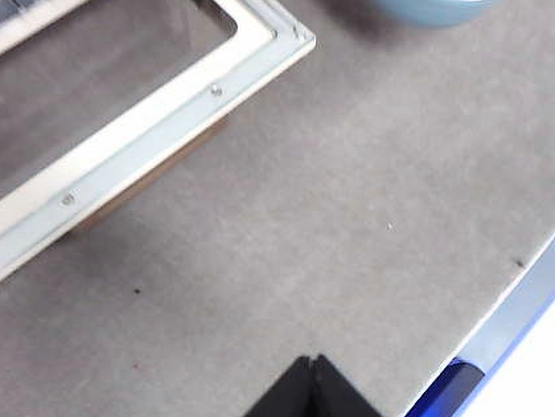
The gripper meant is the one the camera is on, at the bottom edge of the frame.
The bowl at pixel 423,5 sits 14.6 inches from the gripper's fingertips.
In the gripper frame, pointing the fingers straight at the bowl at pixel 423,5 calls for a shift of 3.1 inches to the right and 3.4 inches up.
